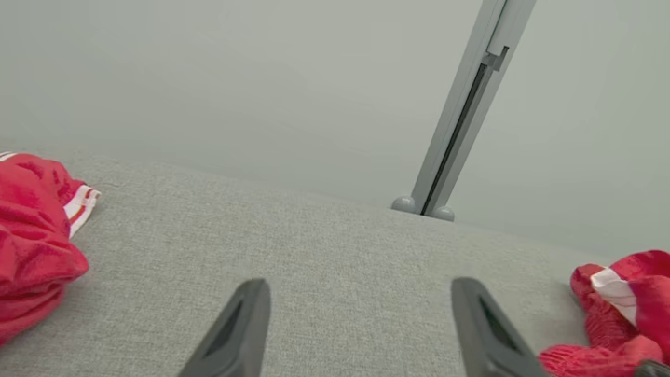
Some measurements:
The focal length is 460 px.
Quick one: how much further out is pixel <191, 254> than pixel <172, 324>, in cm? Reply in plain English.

5.6 cm more distance.

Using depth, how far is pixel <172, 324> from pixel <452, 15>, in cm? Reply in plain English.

They're about 56.9 cm apart.

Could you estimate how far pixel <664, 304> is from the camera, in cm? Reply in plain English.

23.2 cm from the camera.

